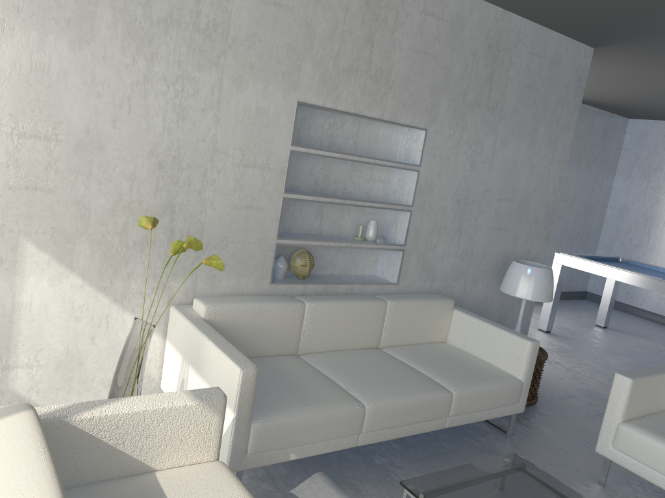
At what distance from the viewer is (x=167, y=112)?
262cm

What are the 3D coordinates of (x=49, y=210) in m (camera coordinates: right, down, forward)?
(-1.20, -0.16, 2.44)

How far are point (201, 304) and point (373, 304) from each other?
3.36 feet

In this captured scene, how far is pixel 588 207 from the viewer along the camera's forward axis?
24.8 ft

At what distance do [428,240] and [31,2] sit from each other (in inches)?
98.8

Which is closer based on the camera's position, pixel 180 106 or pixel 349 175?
pixel 180 106

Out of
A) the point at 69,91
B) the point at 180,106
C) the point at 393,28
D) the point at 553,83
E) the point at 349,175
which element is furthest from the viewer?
the point at 553,83

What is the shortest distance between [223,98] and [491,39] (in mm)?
1866

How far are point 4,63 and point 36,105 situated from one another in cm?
18

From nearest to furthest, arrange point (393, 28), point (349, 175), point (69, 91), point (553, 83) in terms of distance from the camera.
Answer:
point (69, 91) → point (393, 28) → point (349, 175) → point (553, 83)

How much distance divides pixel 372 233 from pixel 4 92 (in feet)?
6.83

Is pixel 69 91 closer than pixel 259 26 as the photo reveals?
Yes

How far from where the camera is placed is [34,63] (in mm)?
2283

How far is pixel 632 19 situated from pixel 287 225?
2.39m

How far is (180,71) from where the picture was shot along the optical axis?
8.55 ft

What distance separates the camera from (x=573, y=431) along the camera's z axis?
3.57 m

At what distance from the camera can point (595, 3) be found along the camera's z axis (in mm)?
3240

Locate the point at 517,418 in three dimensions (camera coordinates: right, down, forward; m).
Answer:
(1.17, 1.07, 3.62)

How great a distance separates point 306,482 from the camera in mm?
2559

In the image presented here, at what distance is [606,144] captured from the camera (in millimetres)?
7472

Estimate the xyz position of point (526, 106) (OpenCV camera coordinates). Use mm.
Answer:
(1343, -984, 3977)

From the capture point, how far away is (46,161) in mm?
2388
